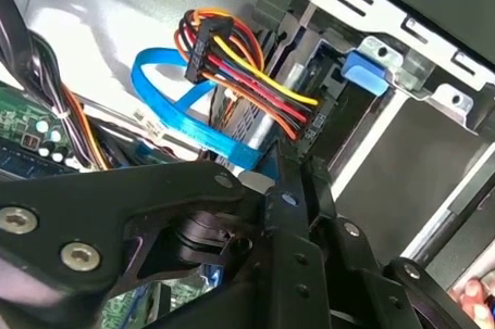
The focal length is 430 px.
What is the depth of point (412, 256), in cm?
18.5
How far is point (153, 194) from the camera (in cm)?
9.5
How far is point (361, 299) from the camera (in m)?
0.098
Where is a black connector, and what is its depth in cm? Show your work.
Pixel: (219, 27)
Edge pixels: (197, 82), (219, 17)
Span in the image = √((219 - 197)² + (82 - 17)²) = 69 px
True span ≈ 2.5 cm
Depth = focal length × true span / span in the image = 430 × 2.5 / 69 = 15.6 cm
